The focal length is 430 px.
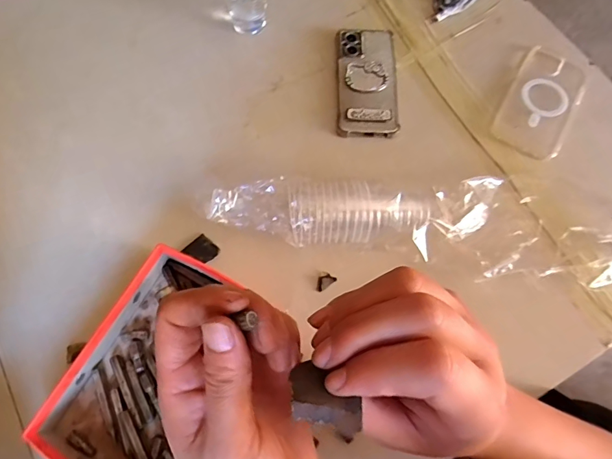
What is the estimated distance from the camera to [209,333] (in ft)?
0.611

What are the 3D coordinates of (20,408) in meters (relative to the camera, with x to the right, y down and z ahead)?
(-0.280, 0.175, 0.417)

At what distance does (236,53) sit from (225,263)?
0.293 m

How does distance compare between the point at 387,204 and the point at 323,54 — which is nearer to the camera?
the point at 387,204

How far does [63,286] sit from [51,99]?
250 mm

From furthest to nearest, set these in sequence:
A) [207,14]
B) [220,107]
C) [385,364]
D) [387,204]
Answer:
1. [207,14]
2. [220,107]
3. [387,204]
4. [385,364]

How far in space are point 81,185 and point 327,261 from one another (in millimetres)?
301

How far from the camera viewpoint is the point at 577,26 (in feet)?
3.805

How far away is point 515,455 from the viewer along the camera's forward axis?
0.817 ft

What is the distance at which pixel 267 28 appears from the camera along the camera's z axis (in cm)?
59.8

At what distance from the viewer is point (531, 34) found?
60.0cm

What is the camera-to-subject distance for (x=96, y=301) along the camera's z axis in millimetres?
457

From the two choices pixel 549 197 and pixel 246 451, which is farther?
pixel 549 197

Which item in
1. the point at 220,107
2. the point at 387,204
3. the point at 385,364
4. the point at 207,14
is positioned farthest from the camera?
the point at 207,14

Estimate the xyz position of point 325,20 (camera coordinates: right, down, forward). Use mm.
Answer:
(27, -292, 606)

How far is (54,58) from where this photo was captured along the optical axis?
56.6cm

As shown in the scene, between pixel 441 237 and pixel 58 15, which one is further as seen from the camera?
pixel 58 15

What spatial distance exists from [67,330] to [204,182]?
21.5 cm

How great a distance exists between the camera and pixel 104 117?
1.738ft

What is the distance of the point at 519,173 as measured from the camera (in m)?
0.517

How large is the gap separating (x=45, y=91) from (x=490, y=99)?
0.570 m

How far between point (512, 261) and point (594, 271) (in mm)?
108

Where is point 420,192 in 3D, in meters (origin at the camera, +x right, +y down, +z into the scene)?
(0.123, -0.040, 0.470)
